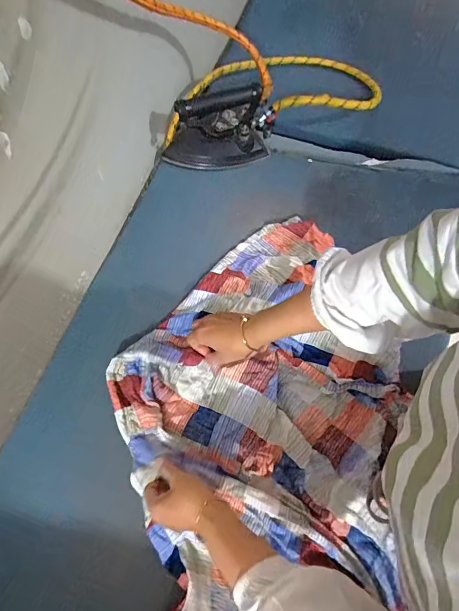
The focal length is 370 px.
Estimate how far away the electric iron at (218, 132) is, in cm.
69.4
